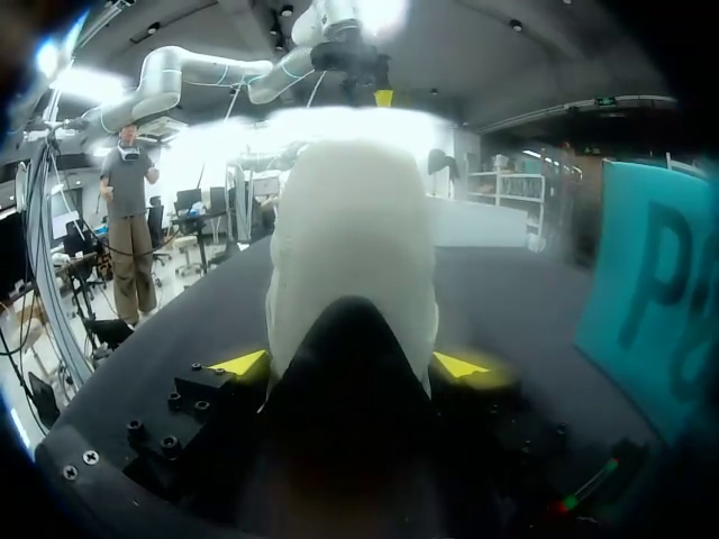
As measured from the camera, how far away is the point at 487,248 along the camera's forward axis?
465mm

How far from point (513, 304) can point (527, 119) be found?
425.7 cm

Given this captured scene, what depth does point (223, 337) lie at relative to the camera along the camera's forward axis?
16.1 centimetres

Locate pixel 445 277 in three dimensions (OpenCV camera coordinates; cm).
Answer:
(12.1, 0.7, 29.2)

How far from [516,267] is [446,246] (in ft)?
0.55

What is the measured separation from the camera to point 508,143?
139.35 inches

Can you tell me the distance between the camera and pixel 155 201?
2683mm

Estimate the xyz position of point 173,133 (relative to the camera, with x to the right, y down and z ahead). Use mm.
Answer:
(-3766, -2950, 3279)

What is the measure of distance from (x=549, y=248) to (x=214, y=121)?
630.4 cm

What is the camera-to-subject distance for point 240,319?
0.19 m

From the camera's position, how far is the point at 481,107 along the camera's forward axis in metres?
3.11

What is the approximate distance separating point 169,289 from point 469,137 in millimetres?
5713

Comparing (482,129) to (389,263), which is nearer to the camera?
(389,263)

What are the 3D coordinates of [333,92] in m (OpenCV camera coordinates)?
(-0.348, -3.329, 3.456)

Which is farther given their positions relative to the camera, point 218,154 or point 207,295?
point 218,154

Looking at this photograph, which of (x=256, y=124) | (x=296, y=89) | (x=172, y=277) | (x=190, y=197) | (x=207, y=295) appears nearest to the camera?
(x=207, y=295)

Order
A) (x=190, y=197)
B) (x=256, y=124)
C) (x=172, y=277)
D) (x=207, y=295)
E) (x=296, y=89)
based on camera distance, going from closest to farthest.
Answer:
(x=207, y=295) → (x=172, y=277) → (x=296, y=89) → (x=256, y=124) → (x=190, y=197)

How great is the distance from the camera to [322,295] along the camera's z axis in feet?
0.26

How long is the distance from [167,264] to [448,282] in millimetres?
3990

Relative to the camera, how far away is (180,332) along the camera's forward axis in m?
0.16

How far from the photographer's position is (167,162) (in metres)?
3.52

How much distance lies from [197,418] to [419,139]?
5.01 meters

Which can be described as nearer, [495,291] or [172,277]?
[495,291]
